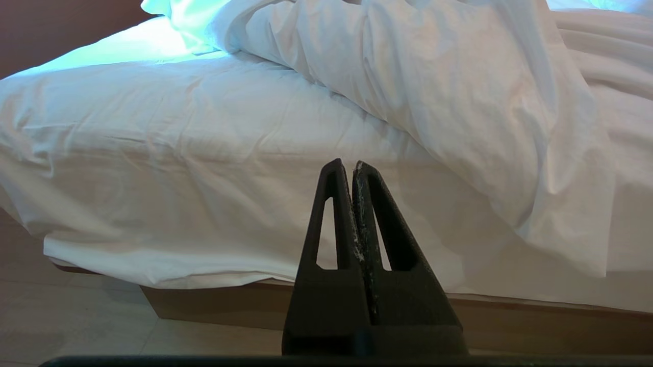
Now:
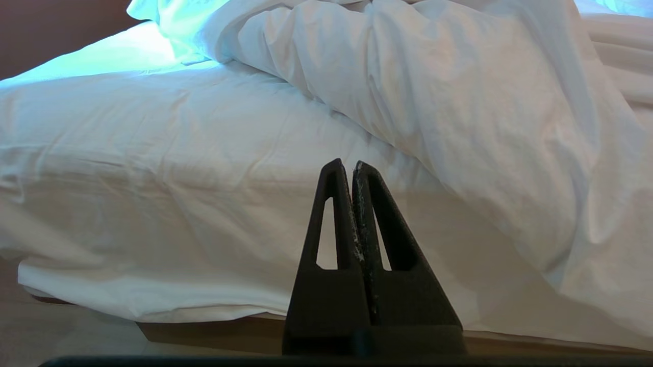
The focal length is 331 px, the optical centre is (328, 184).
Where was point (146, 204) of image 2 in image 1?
[164, 177]
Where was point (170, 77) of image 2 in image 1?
[183, 65]
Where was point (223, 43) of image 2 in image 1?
[232, 35]
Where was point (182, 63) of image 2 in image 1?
[193, 53]
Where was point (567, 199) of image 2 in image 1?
[530, 157]
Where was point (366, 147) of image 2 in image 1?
[362, 123]
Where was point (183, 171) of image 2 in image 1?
[199, 145]
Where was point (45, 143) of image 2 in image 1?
[74, 123]
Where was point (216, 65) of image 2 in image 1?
[225, 55]
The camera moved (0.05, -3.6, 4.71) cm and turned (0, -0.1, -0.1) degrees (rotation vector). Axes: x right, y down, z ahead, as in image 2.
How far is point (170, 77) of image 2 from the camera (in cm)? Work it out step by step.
Match in image 1: (183, 65)
Lens distortion: small
Corrected for the turn = (183, 65) rotated by (0, 0.1, 0.1) degrees = (184, 65)
Parallax in x = 184 - 170 = 14 px
Pixels from centre = 184 - 328 = -144 px
Depth = (focal length * move right - pixels from centre * move ahead) / parallax = (331 * 0.05 - (-144) * 4.71) / 14 = (16.55 - (-678.24)) / 14 = 694.79 / 14 = 49.6 cm
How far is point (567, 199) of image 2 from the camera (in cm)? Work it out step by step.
Match in image 1: (530, 157)
Lens distortion: small
Corrected for the turn = (530, 157) rotated by (0, 0.1, 0.1) degrees = (531, 157)
Parallax in y = 157 - 199 = -42 px
Pixels from centre = 157 - 184 = -27 px
Depth = (focal length * move down - pixels from centre * move ahead) / parallax = (331 * (-3.6) - (-27) * 4.71) / (-42) = (-1191.6 - (-127.17)) / (-42) = -1064.43 / (-42) = 25.3 cm
